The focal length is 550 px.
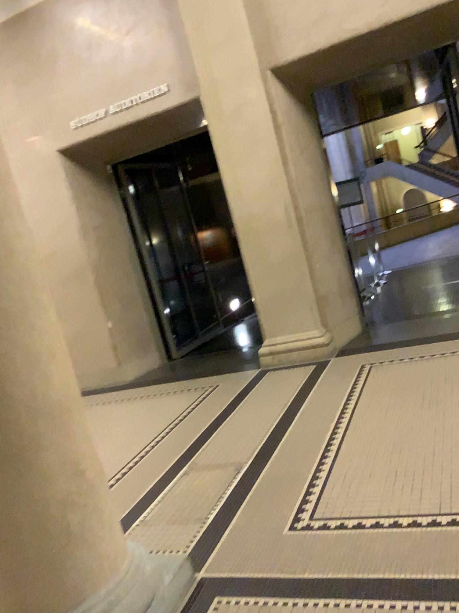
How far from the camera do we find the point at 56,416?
6.52 ft

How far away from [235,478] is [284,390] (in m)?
1.43

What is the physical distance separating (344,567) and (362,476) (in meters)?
0.70

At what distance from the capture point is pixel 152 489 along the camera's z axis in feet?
10.9

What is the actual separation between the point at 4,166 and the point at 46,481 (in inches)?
43.4

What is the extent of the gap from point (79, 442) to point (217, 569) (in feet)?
2.84

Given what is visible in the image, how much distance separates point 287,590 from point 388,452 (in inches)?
44.0

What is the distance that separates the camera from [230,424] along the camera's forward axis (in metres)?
4.11

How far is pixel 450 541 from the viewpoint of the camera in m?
2.20

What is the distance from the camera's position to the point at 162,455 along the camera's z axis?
3839mm

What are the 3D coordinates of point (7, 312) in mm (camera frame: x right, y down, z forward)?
(-756, 20, 1888)

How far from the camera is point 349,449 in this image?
3.20 m

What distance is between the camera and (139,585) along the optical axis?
6.95 feet

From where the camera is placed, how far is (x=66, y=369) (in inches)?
81.6

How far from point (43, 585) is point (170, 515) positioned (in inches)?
42.4

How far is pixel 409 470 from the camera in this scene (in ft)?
9.14

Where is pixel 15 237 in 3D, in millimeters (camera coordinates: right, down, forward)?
(-747, -241, 1925)

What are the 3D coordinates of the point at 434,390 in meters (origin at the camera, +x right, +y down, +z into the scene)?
(1.37, 0.56, 3.71)
